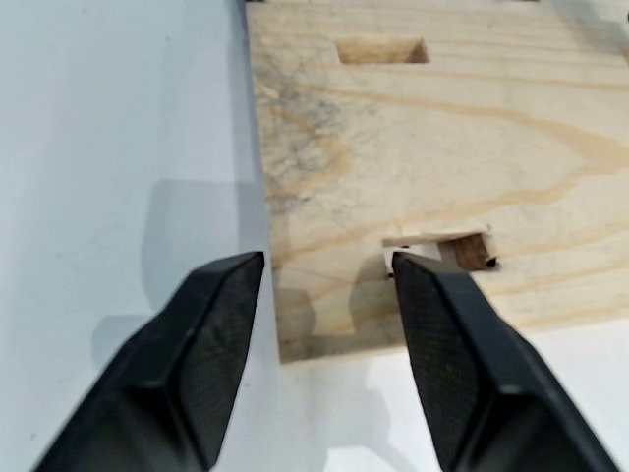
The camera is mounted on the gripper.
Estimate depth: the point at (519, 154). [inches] Somewhere near 4.9 in.
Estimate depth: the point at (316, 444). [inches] Somewhere near 4.5 in.
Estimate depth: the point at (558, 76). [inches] Somewhere near 5.7 in.
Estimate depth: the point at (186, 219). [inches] Somewhere near 5.5 in.
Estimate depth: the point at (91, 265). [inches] Somewhere near 5.1 in.
